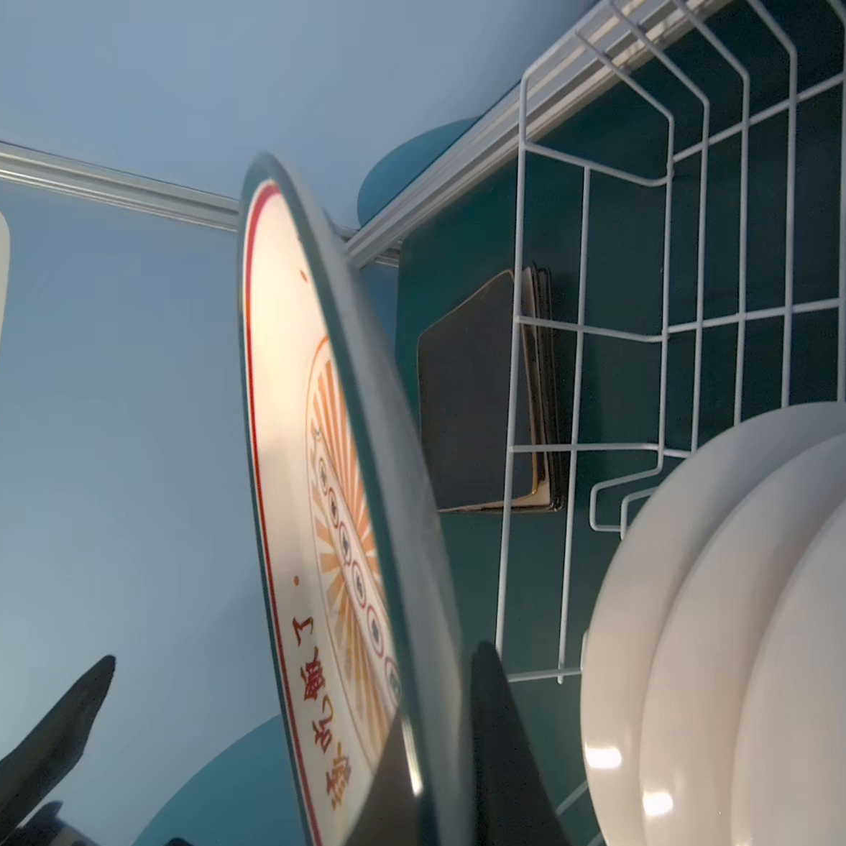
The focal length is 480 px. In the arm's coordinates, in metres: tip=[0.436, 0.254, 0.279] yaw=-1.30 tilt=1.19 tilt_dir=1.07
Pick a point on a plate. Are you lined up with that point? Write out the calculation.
Plate: at (715, 477)
Spot straight below the gripper: (713, 618)
Offset right in the picture ~ -0.009 m
Offset up in the picture ~ 0.039 m
Picture right, in the arm's axes = (cos(yaw), sin(yaw)) = (cos(-1.30), sin(-1.30)) = (0.267, -0.964)
Picture up, in the arm's axes = (-sin(yaw), cos(yaw)) = (0.964, 0.267)
Move = offset right * picture right + offset up * picture up = -0.009 * (0.267, -0.964) + 0.039 * (0.964, 0.267) = (0.035, 0.019) m
Goal = tip + move = (0.436, 0.254) + (0.035, 0.019) = (0.471, 0.273) m
Distance to move = sqrt(0.035**2 + 0.019**2) = 0.040 m
Lined up (within 0.02 m)? 0.040 >= 0.02, so no
